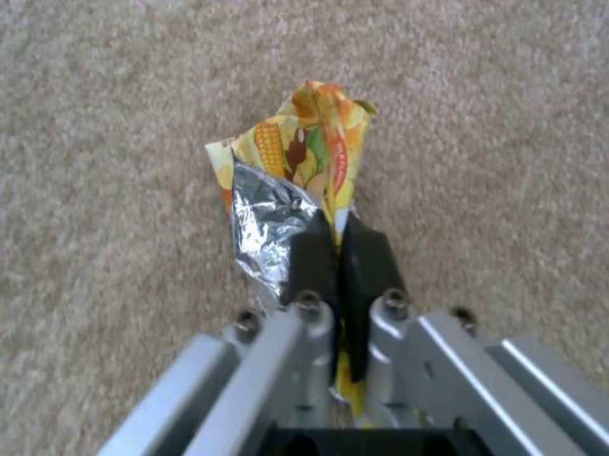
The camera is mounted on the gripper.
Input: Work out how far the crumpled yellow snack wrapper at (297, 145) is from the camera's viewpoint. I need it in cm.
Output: approx. 12.9 centimetres
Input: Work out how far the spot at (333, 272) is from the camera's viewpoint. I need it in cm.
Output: approx. 10.3 centimetres
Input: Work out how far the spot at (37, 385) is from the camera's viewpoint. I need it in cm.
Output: approx. 10.9 centimetres
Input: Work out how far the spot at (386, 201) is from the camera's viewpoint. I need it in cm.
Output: approx. 12.8 centimetres
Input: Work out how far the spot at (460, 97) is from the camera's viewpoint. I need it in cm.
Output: approx. 13.7 centimetres
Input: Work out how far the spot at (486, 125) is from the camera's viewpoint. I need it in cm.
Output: approx. 13.4 centimetres
